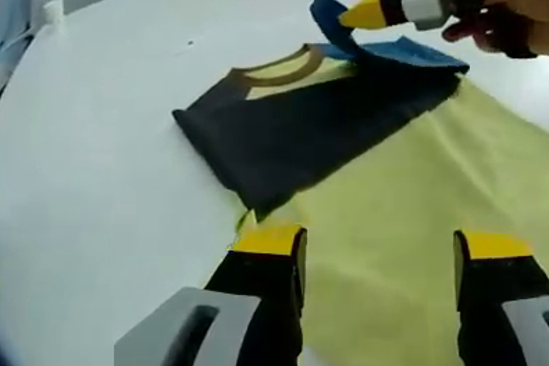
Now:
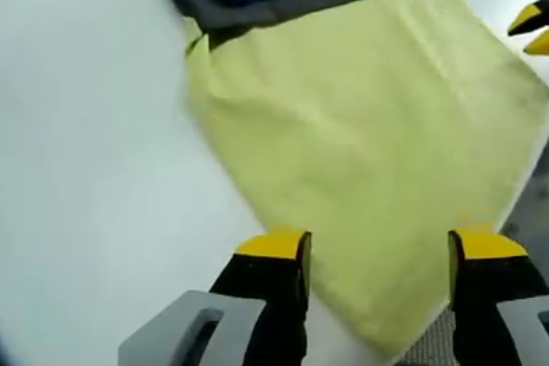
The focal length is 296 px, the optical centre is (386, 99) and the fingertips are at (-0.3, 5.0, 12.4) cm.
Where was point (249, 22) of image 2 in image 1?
[290, 188]
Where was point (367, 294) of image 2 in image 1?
out of view
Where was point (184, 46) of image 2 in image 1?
[232, 221]
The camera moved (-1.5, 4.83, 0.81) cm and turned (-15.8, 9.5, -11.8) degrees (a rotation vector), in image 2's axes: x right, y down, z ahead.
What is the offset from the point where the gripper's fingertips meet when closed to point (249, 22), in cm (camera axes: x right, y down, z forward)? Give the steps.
Same point in image 1: (290, 188)
Lens distortion: too large to triangulate
Depth by eye ≈ 20.6 cm
Right of the camera ≈ -10.6 cm
Down from the camera ≈ -5.9 cm
Offset = (right, down, depth) − fingertips = (-10.6, -5.9, 20.6) − (-0.3, 5.0, 12.4) = (-10.3, -10.9, 8.2) cm
Between the fingers? no
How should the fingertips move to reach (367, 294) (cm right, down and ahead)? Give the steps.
Same point in image 1: out of view, so can't triangulate
Depth by eye ≈ 14.0 cm
Right of the camera ≈ -1.1 cm
Down from the camera ≈ 10.9 cm
Offset = (right, down, depth) − fingertips = (-1.1, 10.9, 14.0) − (-0.3, 5.0, 12.4) = (-0.8, 5.9, 1.6) cm
Between the fingers? no
